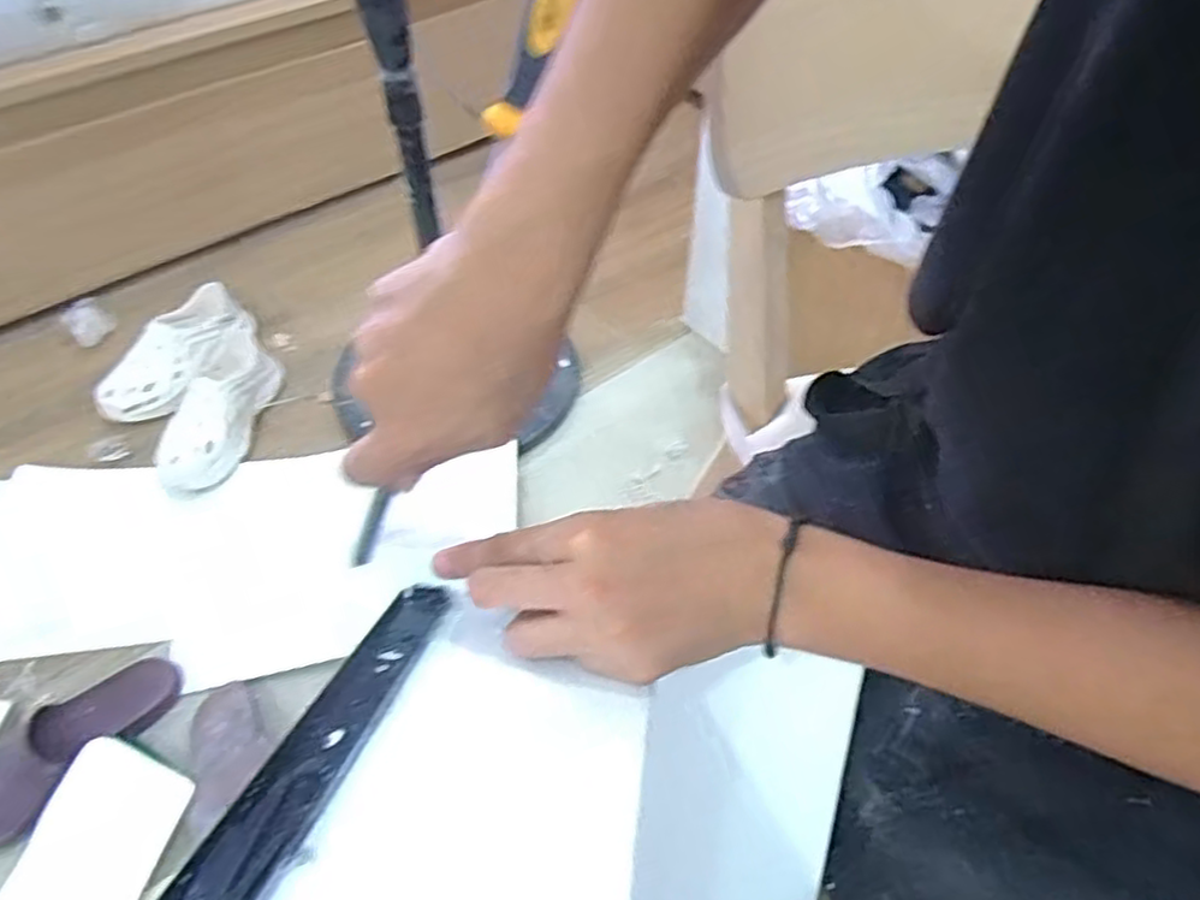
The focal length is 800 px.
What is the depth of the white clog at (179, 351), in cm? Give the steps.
Endpoints: (226, 287), (110, 422)
True size ≈ 27.9 cm
Apparent size = √((226 - 110)² + (422 - 287)²) = 178 px
Depth = focal length × true size / apparent size = 800 × 27.9 / 178 = 125.4 cm
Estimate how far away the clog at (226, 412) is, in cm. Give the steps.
Endpoints: (256, 338), (170, 494)
True size ≈ 26.6 cm
Apparent size = √((256 - 170)² + (494 - 338)²) = 178 px
Depth = focal length × true size / apparent size = 800 × 26.6 / 178 = 119.6 cm
